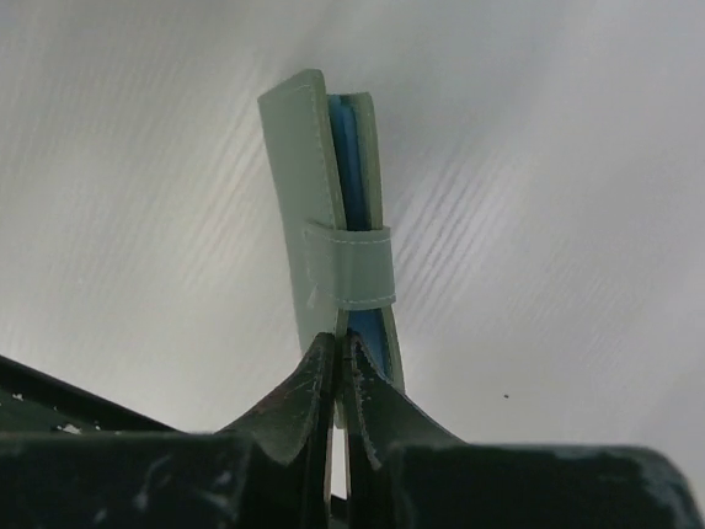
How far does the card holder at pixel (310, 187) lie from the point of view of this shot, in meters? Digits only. 0.15
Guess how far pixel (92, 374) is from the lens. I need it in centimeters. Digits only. 22
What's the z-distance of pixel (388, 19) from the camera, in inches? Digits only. 7
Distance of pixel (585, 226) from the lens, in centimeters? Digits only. 21
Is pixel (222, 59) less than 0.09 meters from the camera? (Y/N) N.
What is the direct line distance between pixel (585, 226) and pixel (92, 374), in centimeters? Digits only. 23
